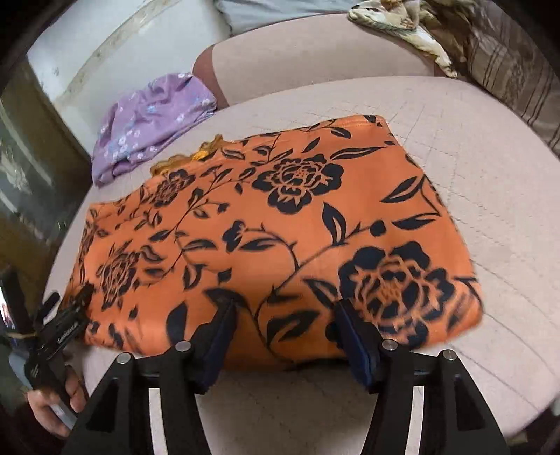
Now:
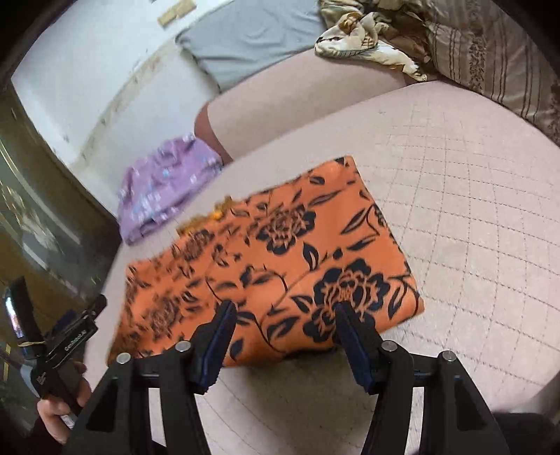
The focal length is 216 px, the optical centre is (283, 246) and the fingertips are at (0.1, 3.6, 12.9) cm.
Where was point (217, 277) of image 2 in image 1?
[192, 231]
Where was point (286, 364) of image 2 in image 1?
[288, 375]
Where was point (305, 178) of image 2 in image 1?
[324, 127]
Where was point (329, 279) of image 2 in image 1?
[363, 263]
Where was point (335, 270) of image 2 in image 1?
[373, 250]
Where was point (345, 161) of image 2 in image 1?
[377, 120]
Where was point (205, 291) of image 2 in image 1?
[172, 248]
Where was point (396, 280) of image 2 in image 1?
[461, 283]
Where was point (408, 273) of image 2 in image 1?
[474, 275]
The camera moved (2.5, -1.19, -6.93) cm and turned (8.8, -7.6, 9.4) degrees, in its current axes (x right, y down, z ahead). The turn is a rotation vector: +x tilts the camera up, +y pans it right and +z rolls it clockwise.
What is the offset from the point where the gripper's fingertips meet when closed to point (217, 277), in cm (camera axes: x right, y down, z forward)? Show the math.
Same point in image 1: (192, 231)
Lens distortion: small
Without the rotation = (192, 231) rotated by (-8.8, 7.6, -9.4) degrees = (225, 276)
Disparity in x = 225 - 217 = 8 px, too small to triangulate
Estimated depth ~ 25.4 cm
Right of the camera ~ -8.0 cm
Down from the camera ~ 3.8 cm
From the fingertips = (right, down, depth) - fingertips = (-8.0, 3.8, 25.4) - (0.1, 3.6, 12.9) = (-8.1, 0.2, 12.5) cm
If I closed now, would that point be between the fingertips? no
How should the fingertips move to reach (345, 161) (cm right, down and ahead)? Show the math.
Same point in image 1: (377, 120)
Lens distortion: too large to triangulate
Estimated depth ~ 26.8 cm
Right of the camera ~ 8.5 cm
Down from the camera ~ -11.5 cm
From the fingertips = (right, down, depth) - fingertips = (8.5, -11.5, 26.8) - (0.1, 3.6, 12.9) = (8.4, -15.1, 13.9) cm
If I closed now, would that point be between the fingertips? no
